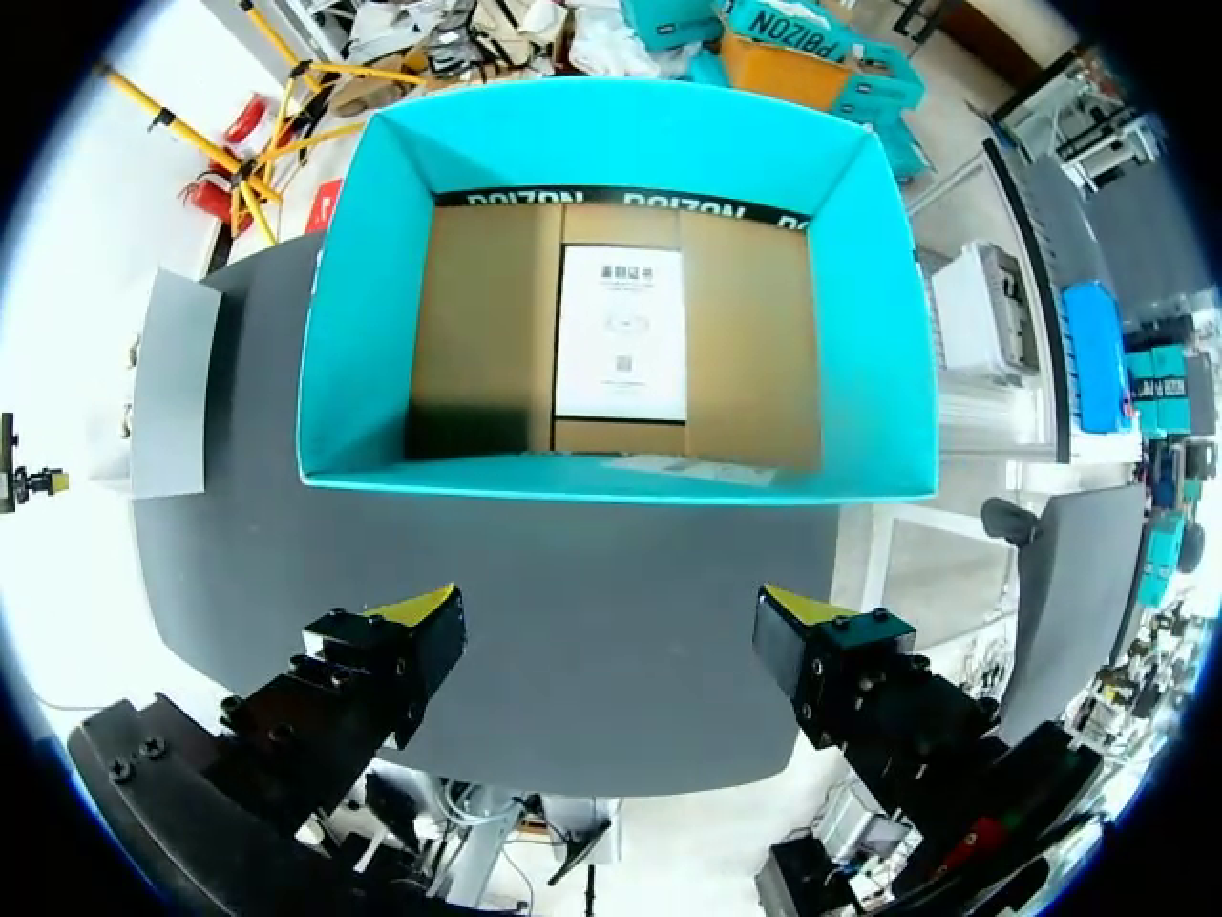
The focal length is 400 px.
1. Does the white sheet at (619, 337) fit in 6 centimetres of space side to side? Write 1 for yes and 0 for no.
0
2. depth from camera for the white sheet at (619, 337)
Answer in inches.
about 13.6 inches
